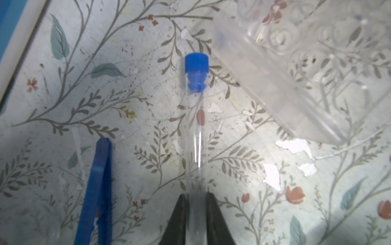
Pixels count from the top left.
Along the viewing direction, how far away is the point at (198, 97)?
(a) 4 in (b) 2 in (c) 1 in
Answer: (a) 4 in
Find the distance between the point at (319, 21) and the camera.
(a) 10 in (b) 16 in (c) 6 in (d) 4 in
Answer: (d) 4 in
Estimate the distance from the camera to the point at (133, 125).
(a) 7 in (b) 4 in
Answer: (b) 4 in
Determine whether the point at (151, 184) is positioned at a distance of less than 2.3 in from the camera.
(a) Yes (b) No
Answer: (b) No
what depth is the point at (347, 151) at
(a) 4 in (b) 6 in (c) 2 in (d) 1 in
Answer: (a) 4 in
